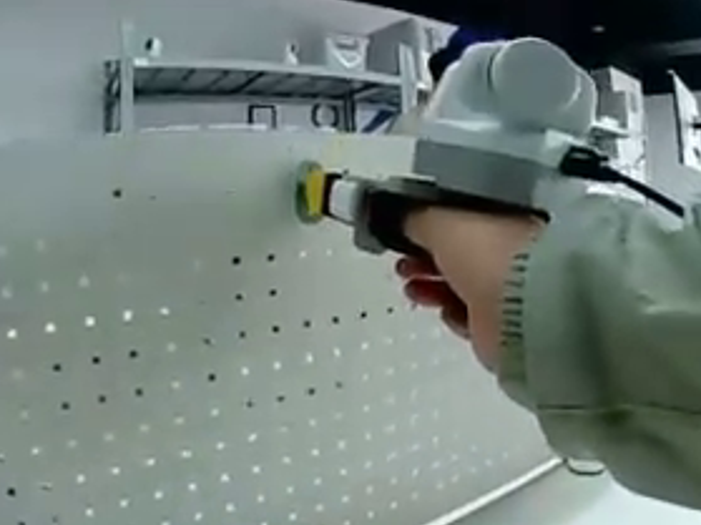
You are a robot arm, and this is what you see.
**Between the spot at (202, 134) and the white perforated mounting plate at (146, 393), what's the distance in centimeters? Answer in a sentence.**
The distance separating the spot at (202, 134) and the white perforated mounting plate at (146, 393) is roughly 17.3 centimeters.

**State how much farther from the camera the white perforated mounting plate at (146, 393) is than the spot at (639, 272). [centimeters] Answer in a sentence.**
The white perforated mounting plate at (146, 393) is farther from the camera than the spot at (639, 272) by 16.2 centimeters.

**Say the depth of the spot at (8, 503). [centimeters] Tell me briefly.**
The spot at (8, 503) is at a depth of 26.7 centimeters.

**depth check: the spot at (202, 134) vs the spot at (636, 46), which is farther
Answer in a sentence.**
Looking at the spot at (202, 134) and the spot at (636, 46), the one further back is the spot at (636, 46).

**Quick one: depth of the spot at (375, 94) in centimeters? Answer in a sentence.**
From where the picture was taken, the spot at (375, 94) is about 314.6 centimeters away.

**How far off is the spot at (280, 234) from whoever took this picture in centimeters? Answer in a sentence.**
The range from the camera to the spot at (280, 234) is 37.0 centimeters.

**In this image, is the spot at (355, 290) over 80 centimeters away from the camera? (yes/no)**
no

